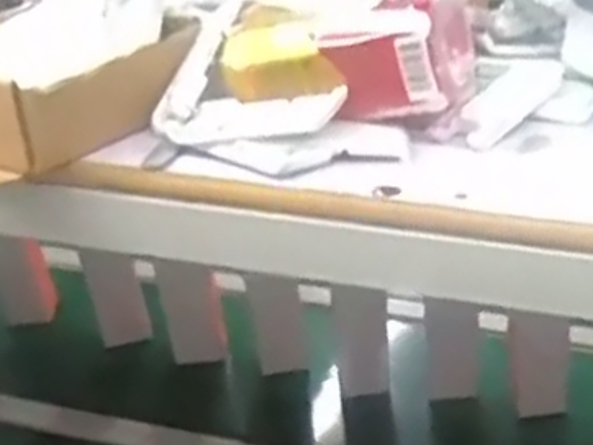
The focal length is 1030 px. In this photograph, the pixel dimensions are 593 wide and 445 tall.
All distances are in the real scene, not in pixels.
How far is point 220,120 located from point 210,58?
0.153ft

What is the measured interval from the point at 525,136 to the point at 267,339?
760 mm

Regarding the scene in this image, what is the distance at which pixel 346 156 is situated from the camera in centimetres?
60.1

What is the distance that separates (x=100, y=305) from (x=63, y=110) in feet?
2.633

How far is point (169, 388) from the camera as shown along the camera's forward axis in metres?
1.392

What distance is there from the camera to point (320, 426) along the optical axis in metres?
1.280

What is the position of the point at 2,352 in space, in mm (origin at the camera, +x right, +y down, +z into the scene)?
(-387, 177, 1437)

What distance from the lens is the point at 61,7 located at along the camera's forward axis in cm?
74.1

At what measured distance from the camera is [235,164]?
0.604 metres

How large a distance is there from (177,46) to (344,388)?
68.7 cm

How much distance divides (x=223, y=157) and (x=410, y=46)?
12.4 centimetres

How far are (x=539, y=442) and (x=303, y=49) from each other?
71.5 centimetres

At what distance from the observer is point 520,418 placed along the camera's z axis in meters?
1.175

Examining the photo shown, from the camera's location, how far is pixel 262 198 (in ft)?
1.942

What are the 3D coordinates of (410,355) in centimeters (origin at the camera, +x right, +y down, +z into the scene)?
(13.8, 16.2, 124.8)

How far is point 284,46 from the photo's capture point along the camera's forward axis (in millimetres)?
619

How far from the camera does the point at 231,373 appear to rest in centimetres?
133.6

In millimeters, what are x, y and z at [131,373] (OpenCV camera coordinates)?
(-216, 203, 1404)
